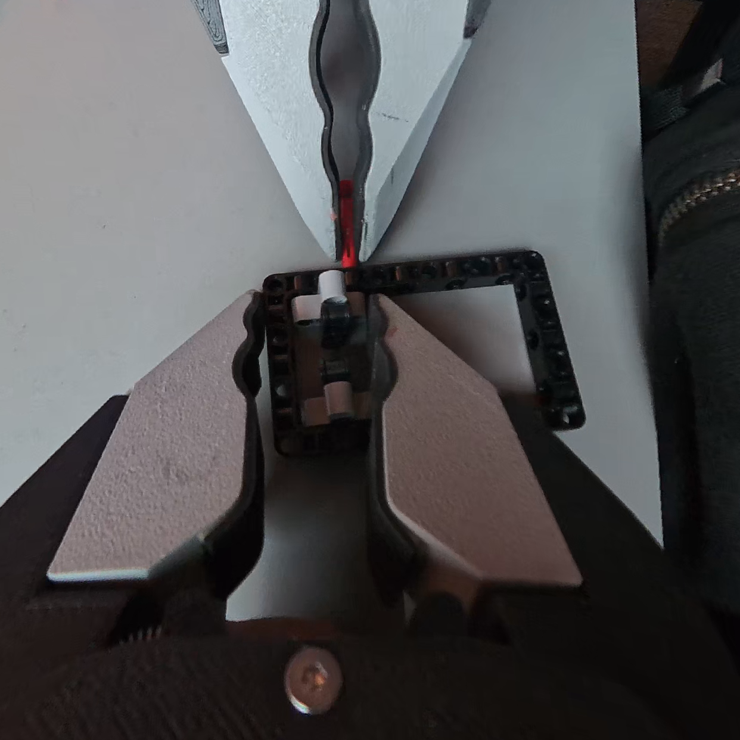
Measure pixel (397, 77) to pixel (109, 195), straight line. In m, please. around 0.102m
distance camera pixel (109, 195)
In m, please. around 0.151m
How far does pixel (397, 77) lie from the point of view of this shot? In m, please. around 0.117m
What's the distance from my viewpoint to pixel (539, 352)? In m, please. around 0.152m
What's the range from the camera to pixel (78, 118)? In m, please. around 0.155m
Less than 0.059m from the camera: is that where pixel (246, 310) is? (Y/N) N
